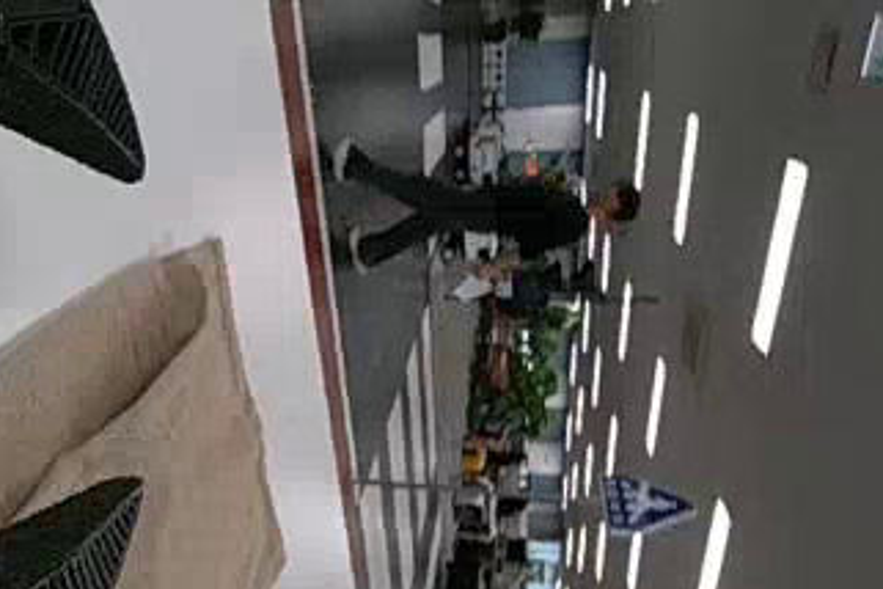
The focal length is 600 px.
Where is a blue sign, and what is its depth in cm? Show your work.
Pixel: (645, 507)
Opposite edges: (603, 506), (694, 506)
Apparent span = 694 − 603 = 91 px
Real span ≈ 50.5 cm
Depth = focal length × real span / apparent span = 600 × 50.5 / 91 = 333.0 cm
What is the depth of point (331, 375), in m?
3.418
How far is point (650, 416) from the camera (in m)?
7.158
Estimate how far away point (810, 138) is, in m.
3.472
